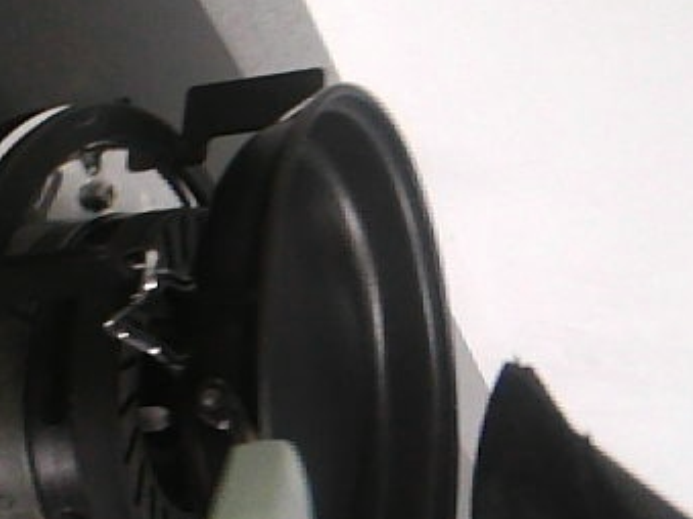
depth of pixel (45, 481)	249 mm
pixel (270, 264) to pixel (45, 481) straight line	86 mm
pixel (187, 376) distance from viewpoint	223 mm
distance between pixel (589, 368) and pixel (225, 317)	685 mm
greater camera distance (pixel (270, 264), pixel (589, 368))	pixel (589, 368)
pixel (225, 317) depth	218 mm
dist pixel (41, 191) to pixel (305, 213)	76 mm
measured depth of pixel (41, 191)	257 mm
